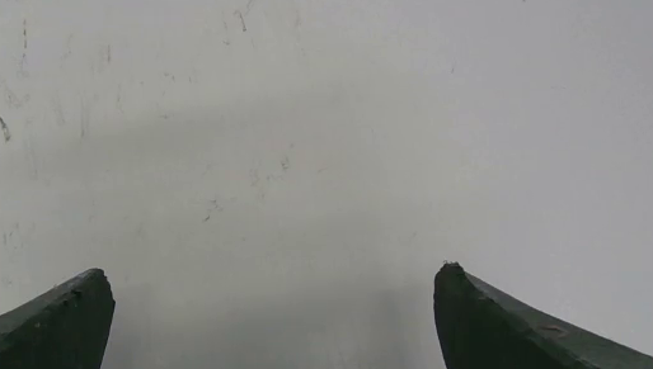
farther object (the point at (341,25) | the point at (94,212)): The point at (341,25).
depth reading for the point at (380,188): 18 cm.
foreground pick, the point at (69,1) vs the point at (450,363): The point at (450,363).
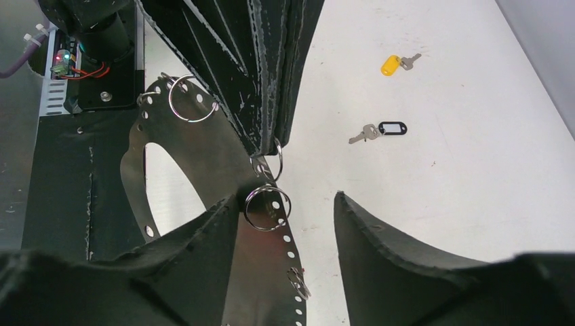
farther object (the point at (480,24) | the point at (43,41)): The point at (480,24).
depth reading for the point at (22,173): 35 cm.
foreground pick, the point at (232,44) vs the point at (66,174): The point at (232,44).
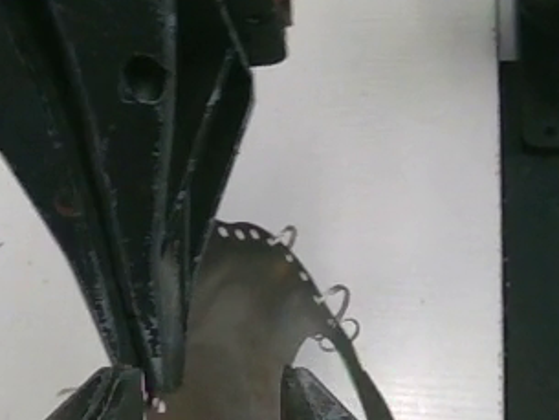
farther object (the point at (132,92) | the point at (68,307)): The point at (68,307).
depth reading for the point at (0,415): 44 cm.
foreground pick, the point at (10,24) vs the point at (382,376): The point at (10,24).
